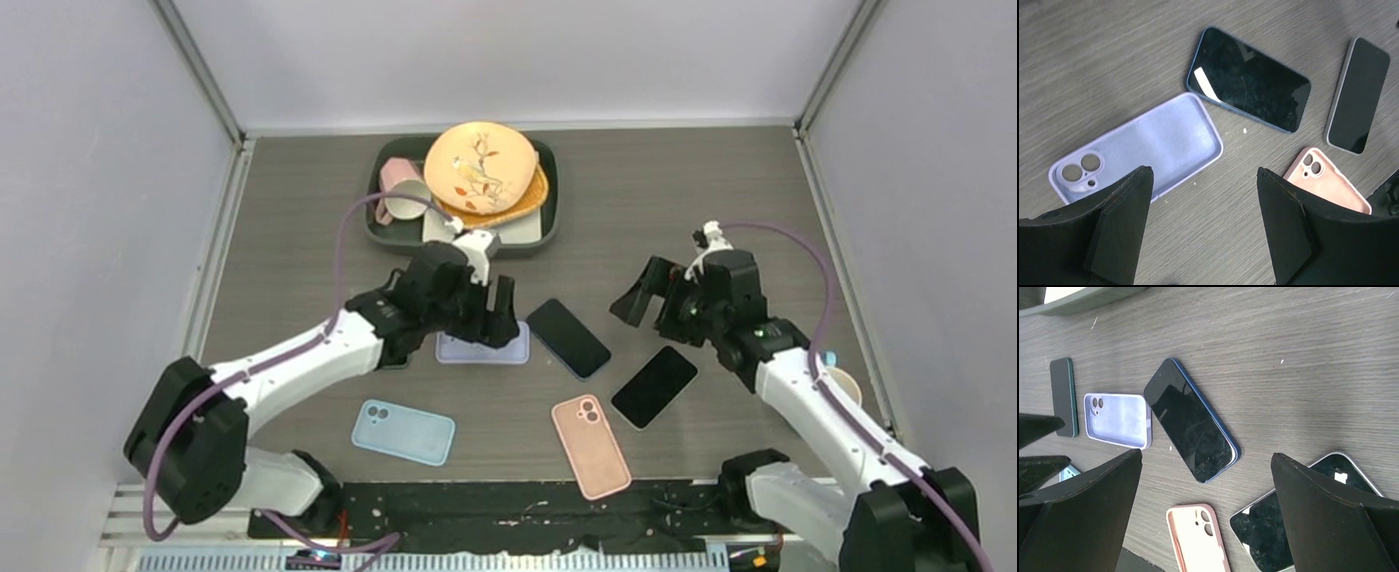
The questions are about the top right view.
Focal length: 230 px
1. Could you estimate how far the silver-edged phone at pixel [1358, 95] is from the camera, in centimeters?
30.6cm
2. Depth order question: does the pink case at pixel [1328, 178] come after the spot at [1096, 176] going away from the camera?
yes
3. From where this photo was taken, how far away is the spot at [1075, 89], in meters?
0.203m
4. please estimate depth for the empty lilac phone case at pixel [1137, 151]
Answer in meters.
0.223m
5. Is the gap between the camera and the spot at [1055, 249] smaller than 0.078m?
yes
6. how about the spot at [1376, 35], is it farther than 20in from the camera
no
